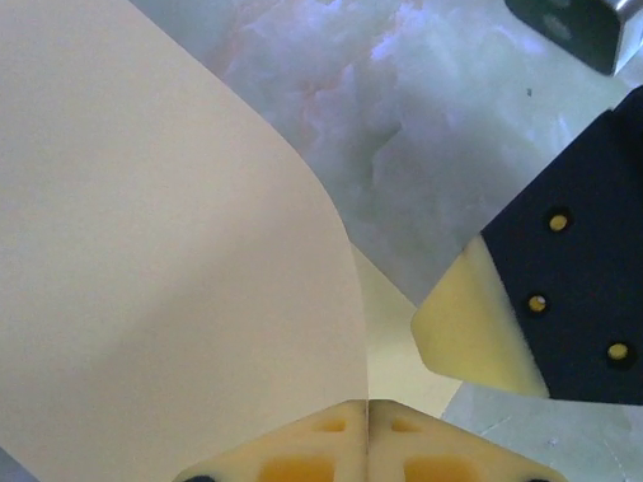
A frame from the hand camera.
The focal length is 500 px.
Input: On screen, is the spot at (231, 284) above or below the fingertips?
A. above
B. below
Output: A. above
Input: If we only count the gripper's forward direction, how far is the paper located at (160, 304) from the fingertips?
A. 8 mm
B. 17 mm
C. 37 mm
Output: C. 37 mm
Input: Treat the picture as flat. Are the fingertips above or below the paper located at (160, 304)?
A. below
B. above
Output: A. below
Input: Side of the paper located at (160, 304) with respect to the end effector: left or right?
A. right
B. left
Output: B. left
